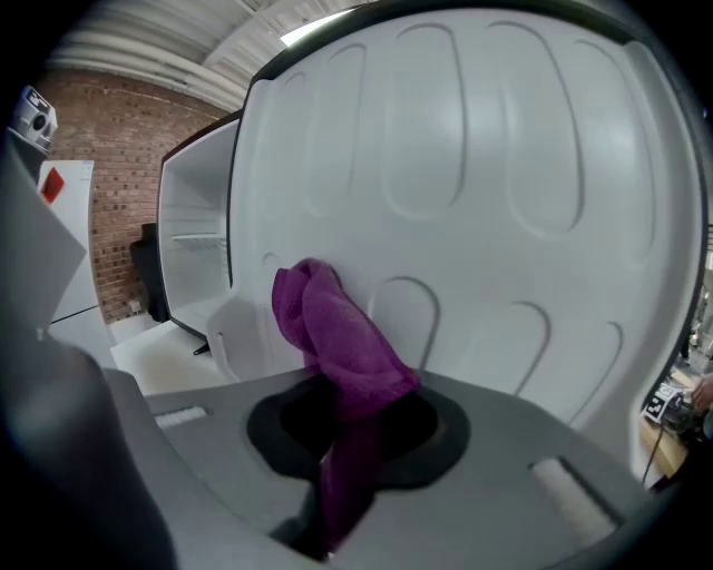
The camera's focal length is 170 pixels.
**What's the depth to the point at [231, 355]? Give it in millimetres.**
144

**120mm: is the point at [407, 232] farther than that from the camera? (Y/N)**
N

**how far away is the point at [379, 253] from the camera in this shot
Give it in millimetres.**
89

